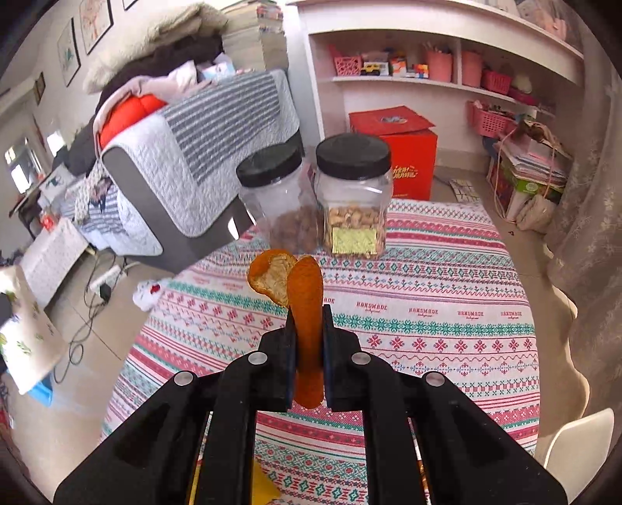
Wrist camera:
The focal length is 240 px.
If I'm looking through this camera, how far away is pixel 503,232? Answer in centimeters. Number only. 65.6
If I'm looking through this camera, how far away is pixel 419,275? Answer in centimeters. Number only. 31.3
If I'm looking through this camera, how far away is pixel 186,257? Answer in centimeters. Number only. 58.2
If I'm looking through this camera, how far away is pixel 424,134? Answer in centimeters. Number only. 61.8
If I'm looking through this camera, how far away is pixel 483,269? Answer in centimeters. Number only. 29.6
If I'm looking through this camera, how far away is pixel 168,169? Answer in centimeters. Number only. 42.2
